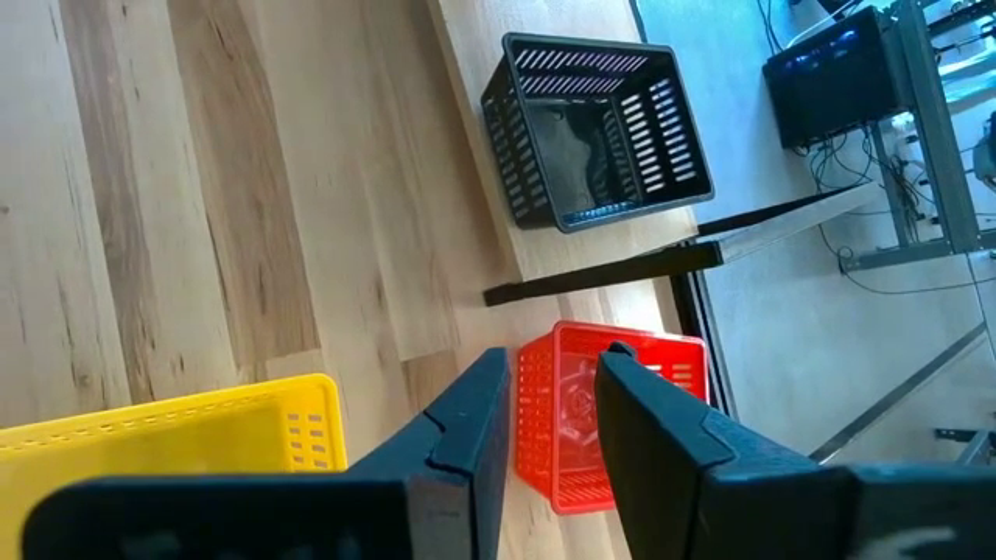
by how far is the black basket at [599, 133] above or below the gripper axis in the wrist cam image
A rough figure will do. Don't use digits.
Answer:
Up one inch.
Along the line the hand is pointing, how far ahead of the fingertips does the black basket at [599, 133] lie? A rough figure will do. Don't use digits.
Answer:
Twelve inches.
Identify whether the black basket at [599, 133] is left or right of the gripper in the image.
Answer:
Right.
